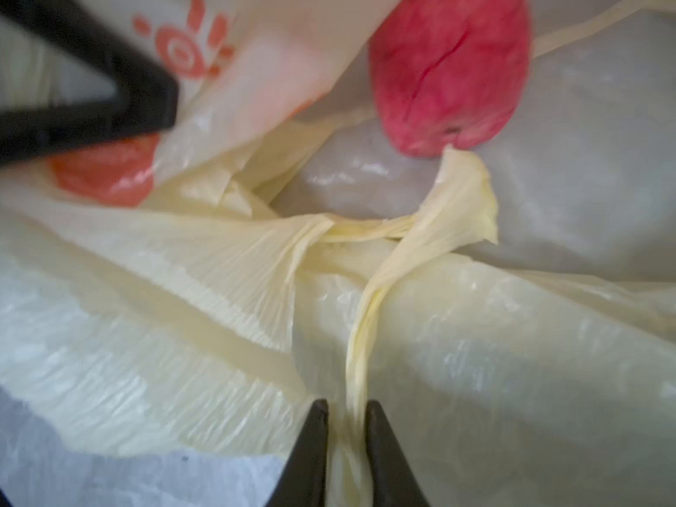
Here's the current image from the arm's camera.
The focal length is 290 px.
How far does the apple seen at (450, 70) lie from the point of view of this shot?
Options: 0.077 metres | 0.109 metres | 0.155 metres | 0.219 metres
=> 0.109 metres
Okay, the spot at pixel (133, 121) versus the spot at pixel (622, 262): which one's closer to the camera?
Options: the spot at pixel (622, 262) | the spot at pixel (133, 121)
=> the spot at pixel (133, 121)
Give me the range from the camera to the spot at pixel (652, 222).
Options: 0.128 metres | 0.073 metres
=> 0.128 metres
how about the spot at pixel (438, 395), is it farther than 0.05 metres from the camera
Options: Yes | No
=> Yes
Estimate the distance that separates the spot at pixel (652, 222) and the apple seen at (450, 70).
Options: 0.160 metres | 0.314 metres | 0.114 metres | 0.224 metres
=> 0.114 metres
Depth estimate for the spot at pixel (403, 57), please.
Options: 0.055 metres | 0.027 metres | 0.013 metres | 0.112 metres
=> 0.112 metres
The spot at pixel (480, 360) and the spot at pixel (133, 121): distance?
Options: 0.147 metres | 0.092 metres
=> 0.147 metres
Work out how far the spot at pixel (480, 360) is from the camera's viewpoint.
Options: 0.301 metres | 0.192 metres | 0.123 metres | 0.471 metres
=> 0.123 metres
